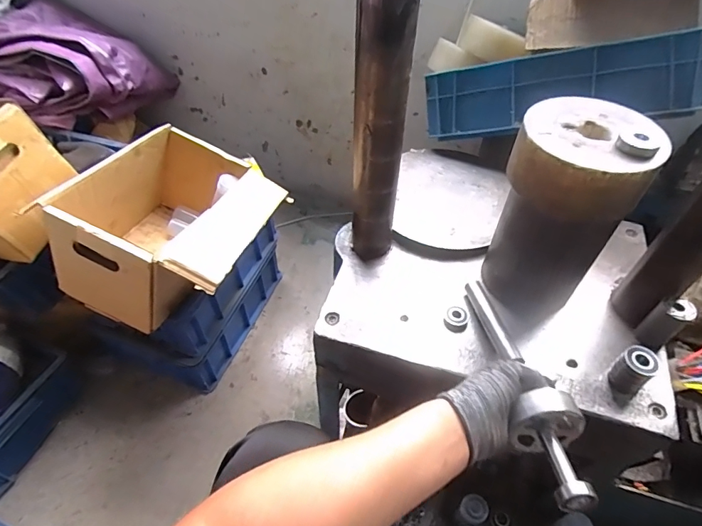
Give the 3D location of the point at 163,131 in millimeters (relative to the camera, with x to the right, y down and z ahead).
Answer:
(-360, -254, 818)

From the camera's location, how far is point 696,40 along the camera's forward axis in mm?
616

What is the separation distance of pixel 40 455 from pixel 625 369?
108.2 centimetres

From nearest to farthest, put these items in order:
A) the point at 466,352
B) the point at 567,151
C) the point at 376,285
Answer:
the point at 567,151, the point at 466,352, the point at 376,285

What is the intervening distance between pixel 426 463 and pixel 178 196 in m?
0.79

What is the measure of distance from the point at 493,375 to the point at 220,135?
3.849 ft

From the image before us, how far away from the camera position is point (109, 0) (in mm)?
1155

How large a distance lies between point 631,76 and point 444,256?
1.304 ft

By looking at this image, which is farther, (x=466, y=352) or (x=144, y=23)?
(x=144, y=23)

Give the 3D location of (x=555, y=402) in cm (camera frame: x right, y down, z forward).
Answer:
(20.5, 14.0, 42.9)

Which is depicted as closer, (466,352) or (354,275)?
(466,352)

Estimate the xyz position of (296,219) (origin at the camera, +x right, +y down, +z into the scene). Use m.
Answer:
(-0.172, -0.137, 1.351)

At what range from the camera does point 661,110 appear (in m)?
0.66

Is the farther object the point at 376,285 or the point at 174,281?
the point at 174,281

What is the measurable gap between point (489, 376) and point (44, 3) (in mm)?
1448

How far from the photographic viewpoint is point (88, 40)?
3.062 feet

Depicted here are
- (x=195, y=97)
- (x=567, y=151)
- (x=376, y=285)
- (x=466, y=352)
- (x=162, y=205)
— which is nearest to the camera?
(x=567, y=151)

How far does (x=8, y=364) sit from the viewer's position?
809 mm

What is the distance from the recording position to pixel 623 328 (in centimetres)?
60.4

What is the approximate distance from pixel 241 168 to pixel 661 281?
0.72 meters

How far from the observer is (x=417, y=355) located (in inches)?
22.34

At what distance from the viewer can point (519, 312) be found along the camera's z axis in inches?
23.85

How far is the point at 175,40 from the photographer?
1.16 meters
